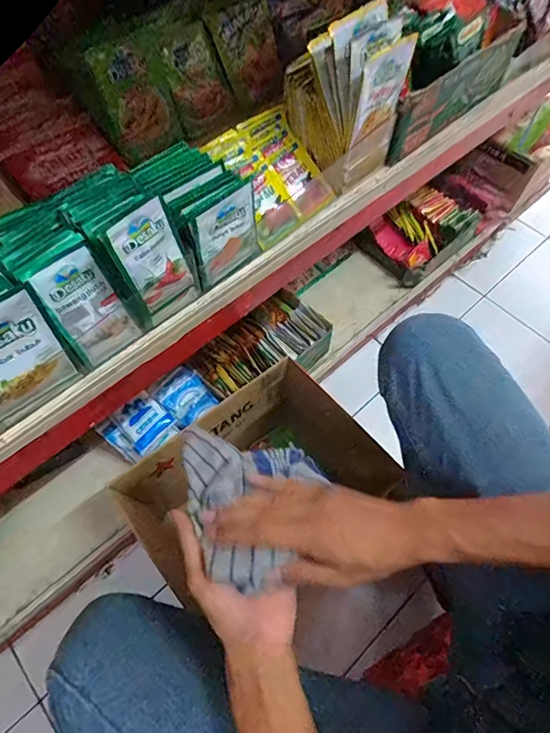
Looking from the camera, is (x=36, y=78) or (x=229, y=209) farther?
(x=36, y=78)

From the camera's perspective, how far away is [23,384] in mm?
367

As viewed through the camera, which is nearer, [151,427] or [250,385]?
[250,385]

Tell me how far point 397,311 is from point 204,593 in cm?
78.3

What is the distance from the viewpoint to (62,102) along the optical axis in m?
0.53

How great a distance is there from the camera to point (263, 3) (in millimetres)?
592

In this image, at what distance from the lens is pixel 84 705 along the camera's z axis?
380 mm

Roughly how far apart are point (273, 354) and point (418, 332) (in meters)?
0.38

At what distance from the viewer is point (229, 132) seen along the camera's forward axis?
490 mm

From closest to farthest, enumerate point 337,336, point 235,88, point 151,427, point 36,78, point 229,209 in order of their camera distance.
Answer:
1. point 229,209
2. point 36,78
3. point 235,88
4. point 151,427
5. point 337,336

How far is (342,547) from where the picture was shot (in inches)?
14.41

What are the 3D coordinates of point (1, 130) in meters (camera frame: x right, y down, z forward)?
(-0.314, -0.271, 0.504)

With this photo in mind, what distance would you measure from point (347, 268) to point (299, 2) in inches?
19.22

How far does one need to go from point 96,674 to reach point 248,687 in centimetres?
15.5

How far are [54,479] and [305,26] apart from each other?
867mm

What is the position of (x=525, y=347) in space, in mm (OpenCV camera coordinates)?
(609, -47, 1070)

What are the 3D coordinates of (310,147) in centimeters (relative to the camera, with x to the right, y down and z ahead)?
(4.2, -25.8, 51.8)

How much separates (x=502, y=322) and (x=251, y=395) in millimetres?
726

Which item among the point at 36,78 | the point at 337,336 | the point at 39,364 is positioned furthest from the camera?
the point at 337,336

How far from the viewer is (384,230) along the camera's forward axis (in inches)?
38.91

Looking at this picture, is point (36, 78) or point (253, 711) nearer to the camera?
point (253, 711)

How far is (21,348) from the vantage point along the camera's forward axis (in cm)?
34.8

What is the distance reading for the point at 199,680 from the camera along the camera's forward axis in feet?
1.26
